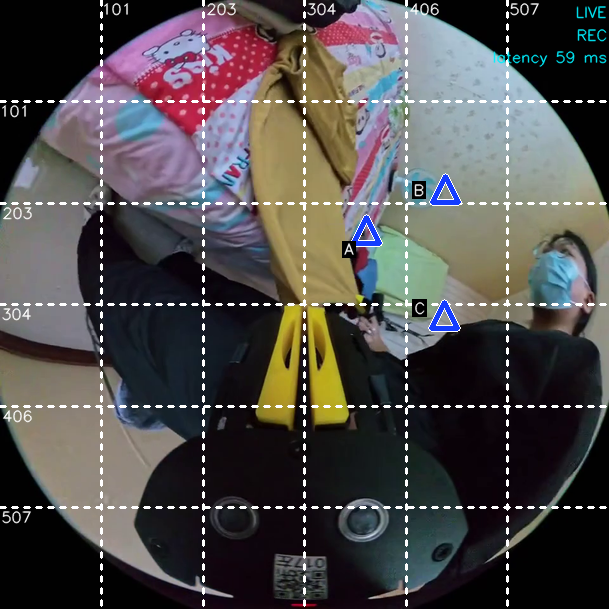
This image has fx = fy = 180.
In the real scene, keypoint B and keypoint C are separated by 6.6 ft, point to point.
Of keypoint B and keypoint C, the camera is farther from keypoint C.
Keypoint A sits 4.5 ft from the camera.
